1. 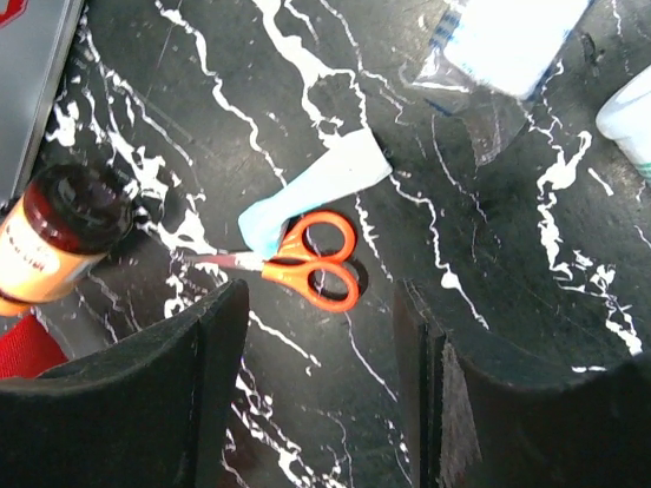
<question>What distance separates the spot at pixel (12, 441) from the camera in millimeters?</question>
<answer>45</answer>
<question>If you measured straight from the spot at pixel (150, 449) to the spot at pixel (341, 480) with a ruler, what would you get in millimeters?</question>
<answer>204</answer>
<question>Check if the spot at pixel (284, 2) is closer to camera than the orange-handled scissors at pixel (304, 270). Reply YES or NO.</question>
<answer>YES</answer>
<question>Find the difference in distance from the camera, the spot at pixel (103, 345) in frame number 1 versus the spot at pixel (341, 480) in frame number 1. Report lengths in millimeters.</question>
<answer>39</answer>
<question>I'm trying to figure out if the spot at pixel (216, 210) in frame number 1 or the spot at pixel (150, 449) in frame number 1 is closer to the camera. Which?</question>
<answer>spot at pixel (150, 449) in frame number 1</answer>
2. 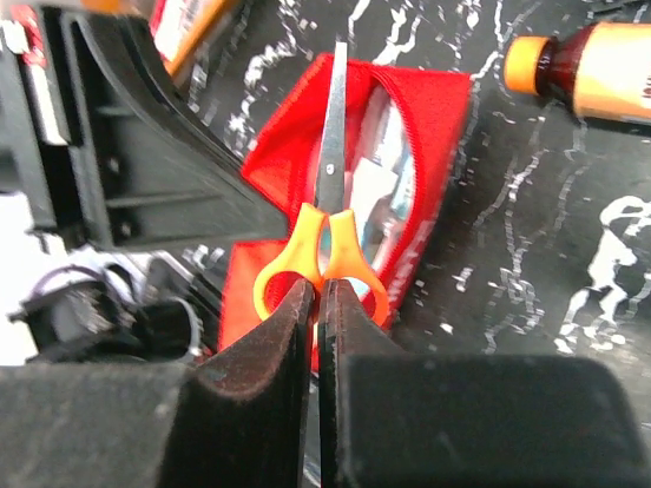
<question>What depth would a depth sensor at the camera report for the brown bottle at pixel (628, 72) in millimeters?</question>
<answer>193</answer>
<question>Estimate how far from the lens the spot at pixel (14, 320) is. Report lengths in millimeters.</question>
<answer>368</answer>
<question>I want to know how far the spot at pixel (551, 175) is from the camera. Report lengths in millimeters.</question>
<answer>255</answer>
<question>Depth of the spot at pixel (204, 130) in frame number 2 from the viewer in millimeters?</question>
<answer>219</answer>
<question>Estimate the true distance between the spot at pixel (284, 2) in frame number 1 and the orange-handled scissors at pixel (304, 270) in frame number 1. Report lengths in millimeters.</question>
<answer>104</answer>
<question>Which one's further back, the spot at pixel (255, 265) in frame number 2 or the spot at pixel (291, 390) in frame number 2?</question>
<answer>spot at pixel (255, 265) in frame number 2</answer>
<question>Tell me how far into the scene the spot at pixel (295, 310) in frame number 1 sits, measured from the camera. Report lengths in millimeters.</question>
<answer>216</answer>
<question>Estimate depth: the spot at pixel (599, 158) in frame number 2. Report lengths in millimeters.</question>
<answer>239</answer>
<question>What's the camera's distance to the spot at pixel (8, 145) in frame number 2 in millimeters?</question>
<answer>195</answer>
